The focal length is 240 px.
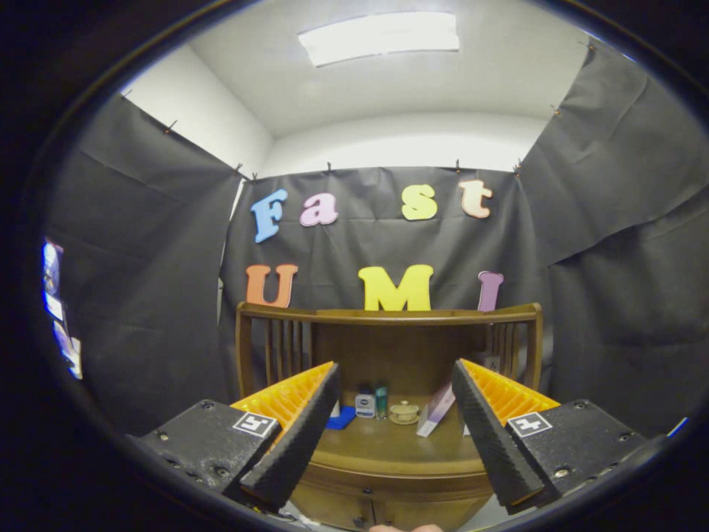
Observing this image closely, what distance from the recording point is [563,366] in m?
0.592

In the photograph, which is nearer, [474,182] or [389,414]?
[389,414]

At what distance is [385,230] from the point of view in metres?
1.220

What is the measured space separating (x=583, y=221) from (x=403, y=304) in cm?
91.2

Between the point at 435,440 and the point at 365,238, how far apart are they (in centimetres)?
106.5

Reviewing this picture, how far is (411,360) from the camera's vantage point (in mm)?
624

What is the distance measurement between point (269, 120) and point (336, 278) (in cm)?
249.5

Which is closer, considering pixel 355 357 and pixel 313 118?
pixel 355 357

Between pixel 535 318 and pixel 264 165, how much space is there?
109.82 inches

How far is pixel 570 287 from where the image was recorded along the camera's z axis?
0.663 m

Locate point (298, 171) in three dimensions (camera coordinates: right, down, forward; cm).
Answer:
(-44.4, -78.2, 159.0)

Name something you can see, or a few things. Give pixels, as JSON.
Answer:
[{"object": "wooden cabinet", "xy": [393, 473]}]

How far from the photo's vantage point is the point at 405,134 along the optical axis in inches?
71.64

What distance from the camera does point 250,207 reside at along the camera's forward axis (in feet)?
4.766

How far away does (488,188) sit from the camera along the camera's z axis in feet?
3.842

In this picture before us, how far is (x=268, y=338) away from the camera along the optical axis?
0.567 m

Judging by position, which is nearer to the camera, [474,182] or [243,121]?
[474,182]

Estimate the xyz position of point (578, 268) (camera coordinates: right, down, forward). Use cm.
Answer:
(86.3, 0.8, 61.7)
